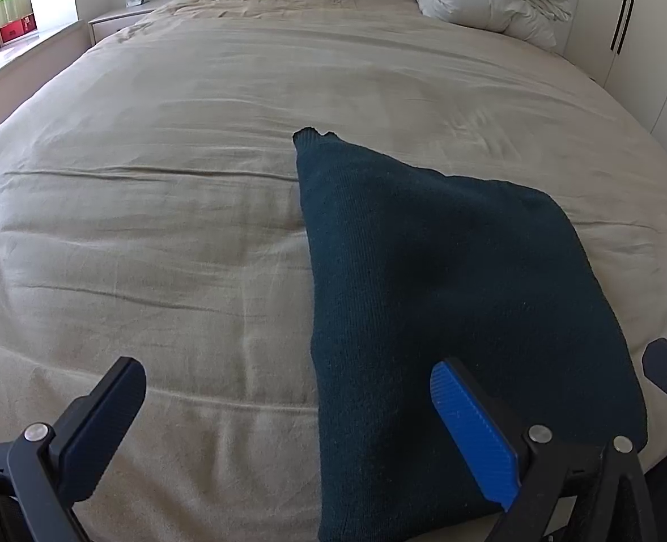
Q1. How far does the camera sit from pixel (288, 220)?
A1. 26.5 centimeters

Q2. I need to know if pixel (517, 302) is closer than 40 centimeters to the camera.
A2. yes

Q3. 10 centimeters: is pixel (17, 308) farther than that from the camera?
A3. yes

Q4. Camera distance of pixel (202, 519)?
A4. 13.1 centimeters

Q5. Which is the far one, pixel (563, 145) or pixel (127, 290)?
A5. pixel (563, 145)

